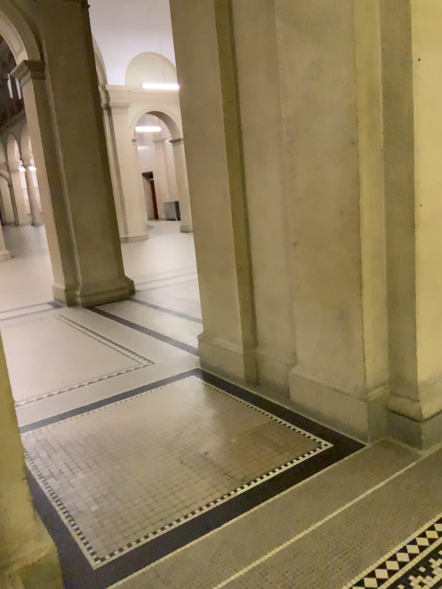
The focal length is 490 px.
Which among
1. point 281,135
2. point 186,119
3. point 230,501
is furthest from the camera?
point 186,119

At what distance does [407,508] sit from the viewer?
209 centimetres

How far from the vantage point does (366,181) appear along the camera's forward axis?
2482mm

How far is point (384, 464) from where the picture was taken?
244 cm

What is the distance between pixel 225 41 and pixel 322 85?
1.01 meters

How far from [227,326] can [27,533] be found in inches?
84.9

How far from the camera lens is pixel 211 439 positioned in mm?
2826

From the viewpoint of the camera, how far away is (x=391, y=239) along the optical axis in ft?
8.33

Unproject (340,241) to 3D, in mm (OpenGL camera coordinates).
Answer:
(645, 248, -2619)

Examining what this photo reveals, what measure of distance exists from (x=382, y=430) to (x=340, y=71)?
1.88 metres

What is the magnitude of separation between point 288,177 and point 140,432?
1767 millimetres

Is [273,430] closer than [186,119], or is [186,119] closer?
[273,430]

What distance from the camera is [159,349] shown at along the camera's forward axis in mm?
4527

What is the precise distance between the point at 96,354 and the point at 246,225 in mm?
2047

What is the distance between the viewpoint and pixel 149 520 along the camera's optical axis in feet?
7.13

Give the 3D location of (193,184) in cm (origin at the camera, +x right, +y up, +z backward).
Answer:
(-20, 77, -363)

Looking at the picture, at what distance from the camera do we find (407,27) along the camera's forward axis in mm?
2342

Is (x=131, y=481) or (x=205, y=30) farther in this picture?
(x=205, y=30)

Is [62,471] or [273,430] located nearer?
[62,471]

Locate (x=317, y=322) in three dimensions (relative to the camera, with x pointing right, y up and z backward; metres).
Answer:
(0.57, -0.20, -2.88)

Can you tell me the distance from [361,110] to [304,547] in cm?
202

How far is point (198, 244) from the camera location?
3.72 metres

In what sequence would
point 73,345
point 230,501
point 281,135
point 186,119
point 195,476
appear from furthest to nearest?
point 73,345 > point 186,119 > point 281,135 > point 195,476 > point 230,501
